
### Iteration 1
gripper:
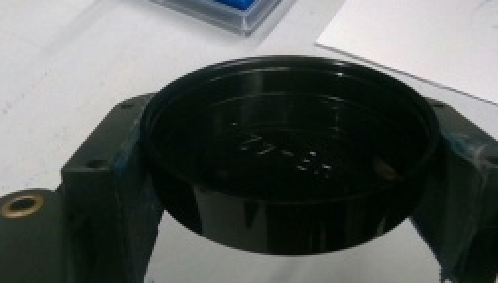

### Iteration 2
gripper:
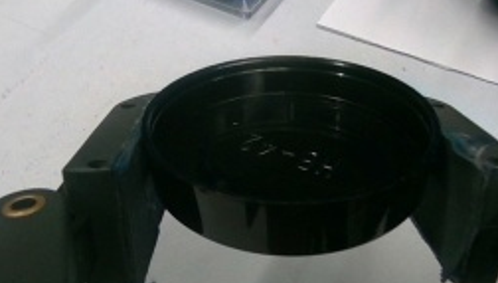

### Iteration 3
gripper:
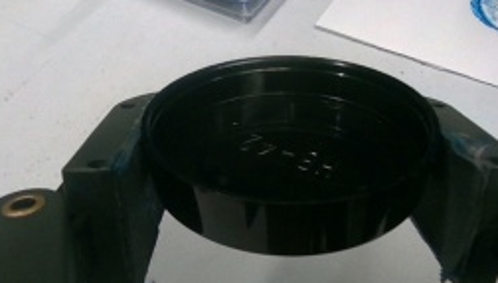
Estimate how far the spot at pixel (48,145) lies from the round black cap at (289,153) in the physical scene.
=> ~0.126 meters
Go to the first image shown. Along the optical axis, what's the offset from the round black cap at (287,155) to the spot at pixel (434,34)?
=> ~0.088 meters
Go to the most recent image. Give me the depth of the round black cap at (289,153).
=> ~0.090 meters
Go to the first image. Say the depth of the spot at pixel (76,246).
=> ~0.073 meters
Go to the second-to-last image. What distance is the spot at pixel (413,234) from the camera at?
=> ~0.137 meters
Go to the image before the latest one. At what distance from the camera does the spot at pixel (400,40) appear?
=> ~0.182 meters
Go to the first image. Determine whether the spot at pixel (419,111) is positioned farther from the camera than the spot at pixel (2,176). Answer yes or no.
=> no
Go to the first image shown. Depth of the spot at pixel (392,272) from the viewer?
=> ~0.135 meters
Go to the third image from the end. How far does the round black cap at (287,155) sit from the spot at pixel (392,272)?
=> ~0.062 meters
